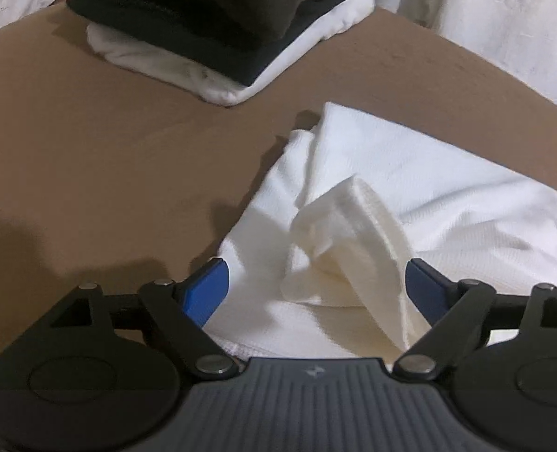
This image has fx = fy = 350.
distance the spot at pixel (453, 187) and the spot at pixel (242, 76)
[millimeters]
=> 221 mm
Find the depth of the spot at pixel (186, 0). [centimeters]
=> 28.8 cm
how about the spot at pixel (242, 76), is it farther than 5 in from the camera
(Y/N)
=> Y
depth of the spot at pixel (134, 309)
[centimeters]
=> 9.5 cm
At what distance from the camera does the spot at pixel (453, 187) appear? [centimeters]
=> 27.4 cm
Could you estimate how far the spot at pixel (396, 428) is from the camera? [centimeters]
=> 4.8 cm
